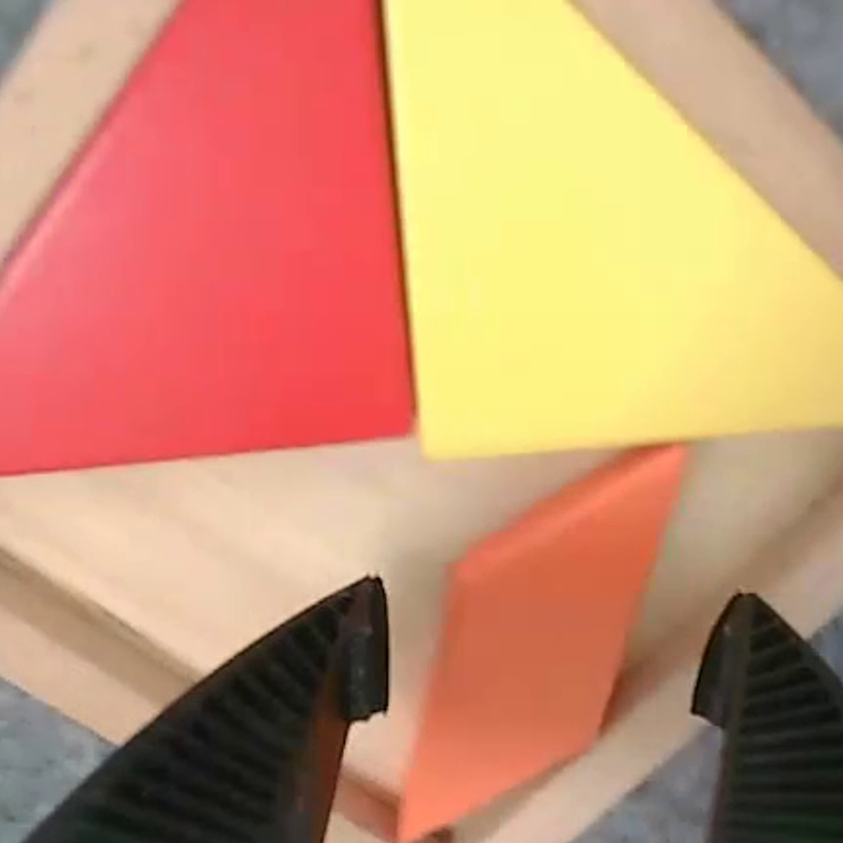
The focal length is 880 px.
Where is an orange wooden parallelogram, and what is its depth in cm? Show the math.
Location: (525, 683)
Edge pixels: (444, 612), (620, 671)
Size in pixels = sqrt((620 - 444)^2 + (671 - 612)^2) = 186 px
Actual size: about 2.7 cm
Distance = focal length * actual size / size in pixels = 880 * 2.7 / 186 = 12.8 cm
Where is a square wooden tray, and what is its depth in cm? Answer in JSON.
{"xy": [147, 529], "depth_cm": 12.3}
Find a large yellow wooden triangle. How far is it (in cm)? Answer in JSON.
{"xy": [594, 256], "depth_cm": 10.4}
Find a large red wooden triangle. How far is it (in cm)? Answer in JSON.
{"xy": [205, 274], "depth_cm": 10.3}
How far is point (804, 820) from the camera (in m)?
0.08
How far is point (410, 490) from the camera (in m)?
0.12
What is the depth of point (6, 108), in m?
0.10
